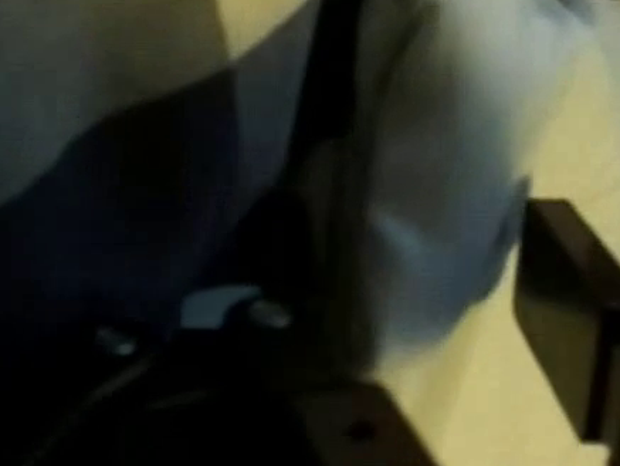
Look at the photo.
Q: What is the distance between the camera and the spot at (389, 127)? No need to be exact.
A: 15 cm
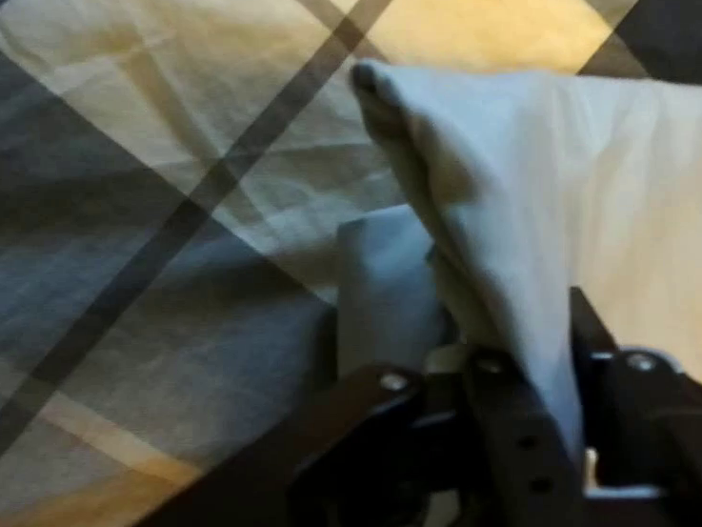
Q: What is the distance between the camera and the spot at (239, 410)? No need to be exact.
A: 25 cm
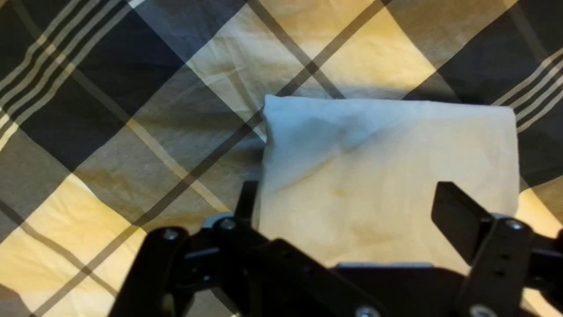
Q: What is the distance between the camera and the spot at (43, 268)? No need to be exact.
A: 34 cm
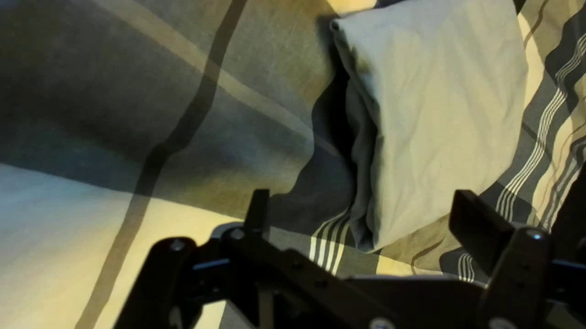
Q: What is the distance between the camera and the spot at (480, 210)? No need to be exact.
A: 13 cm
